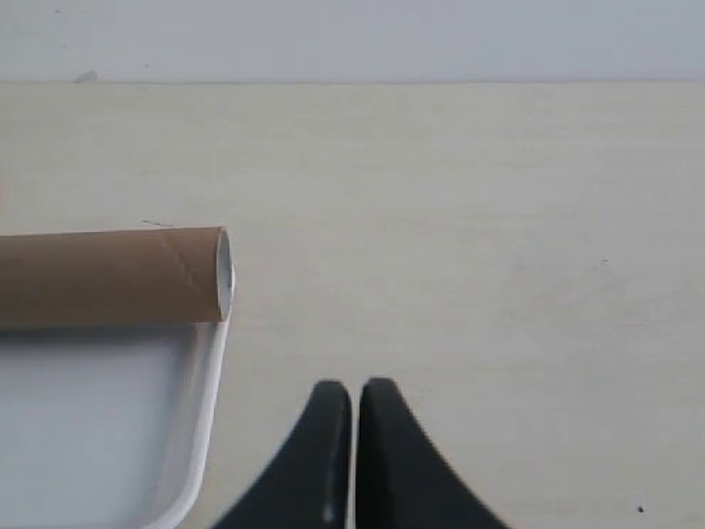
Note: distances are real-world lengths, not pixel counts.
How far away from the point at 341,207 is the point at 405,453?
0.405 meters

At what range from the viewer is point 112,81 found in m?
0.652

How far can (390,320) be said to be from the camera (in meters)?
0.397

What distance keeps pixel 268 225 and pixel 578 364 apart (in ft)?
0.716

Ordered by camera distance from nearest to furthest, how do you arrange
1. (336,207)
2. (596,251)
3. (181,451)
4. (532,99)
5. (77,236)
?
(181,451) < (77,236) < (596,251) < (336,207) < (532,99)

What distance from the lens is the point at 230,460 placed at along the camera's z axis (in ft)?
1.058

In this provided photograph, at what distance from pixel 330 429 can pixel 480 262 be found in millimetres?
353

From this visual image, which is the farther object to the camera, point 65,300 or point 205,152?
point 205,152

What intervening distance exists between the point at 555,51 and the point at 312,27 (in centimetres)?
22.6

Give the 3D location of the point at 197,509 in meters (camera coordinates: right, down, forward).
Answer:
(-0.066, 0.104, 0.302)

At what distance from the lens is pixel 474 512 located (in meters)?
0.078

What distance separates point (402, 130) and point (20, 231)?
0.991 feet

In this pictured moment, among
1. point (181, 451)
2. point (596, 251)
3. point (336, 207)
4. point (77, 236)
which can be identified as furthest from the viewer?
point (336, 207)

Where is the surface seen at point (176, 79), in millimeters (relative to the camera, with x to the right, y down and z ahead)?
(-165, -173, 652)

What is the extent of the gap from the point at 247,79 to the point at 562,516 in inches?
19.28

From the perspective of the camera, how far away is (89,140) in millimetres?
566

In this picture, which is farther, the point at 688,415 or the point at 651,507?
the point at 688,415

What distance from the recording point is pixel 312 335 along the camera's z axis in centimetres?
38.7

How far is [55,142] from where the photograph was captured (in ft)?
1.849

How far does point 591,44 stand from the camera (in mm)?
639

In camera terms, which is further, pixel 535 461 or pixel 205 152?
pixel 205 152

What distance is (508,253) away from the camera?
1.470 ft

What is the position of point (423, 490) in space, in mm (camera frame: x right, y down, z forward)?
(8, 26, 83)
